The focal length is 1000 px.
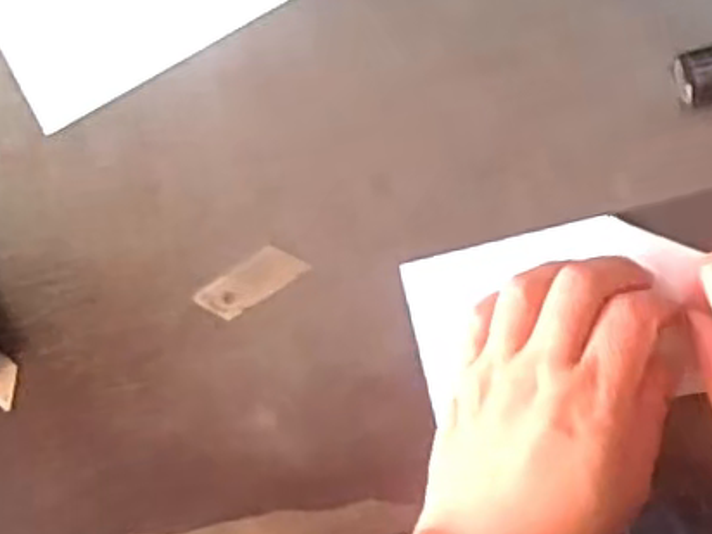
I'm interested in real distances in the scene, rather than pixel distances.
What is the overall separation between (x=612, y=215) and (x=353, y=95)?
126 mm

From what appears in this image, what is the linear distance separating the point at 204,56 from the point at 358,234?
10.6 cm

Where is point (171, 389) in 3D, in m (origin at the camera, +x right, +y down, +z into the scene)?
(-0.081, 0.054, 0.459)

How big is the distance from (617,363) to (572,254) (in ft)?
0.202

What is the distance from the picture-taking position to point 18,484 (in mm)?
466

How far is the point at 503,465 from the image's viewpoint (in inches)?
15.37

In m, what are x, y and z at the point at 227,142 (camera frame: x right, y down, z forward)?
(-0.058, -0.056, 0.454)

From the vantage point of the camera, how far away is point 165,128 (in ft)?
1.502

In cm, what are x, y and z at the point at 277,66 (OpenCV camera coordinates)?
(-3.5, -9.0, 44.8)

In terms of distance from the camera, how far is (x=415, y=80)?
0.440 meters

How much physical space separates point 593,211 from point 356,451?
0.478 feet

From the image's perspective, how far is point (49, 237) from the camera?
1.534 feet

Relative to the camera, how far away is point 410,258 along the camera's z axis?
0.440m

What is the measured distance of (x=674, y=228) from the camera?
0.424 meters

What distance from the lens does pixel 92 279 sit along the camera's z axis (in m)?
0.466

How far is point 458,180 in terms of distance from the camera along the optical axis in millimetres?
437

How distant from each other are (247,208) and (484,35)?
13.0 centimetres

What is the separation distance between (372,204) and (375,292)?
0.127 ft

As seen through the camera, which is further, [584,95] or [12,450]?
[12,450]
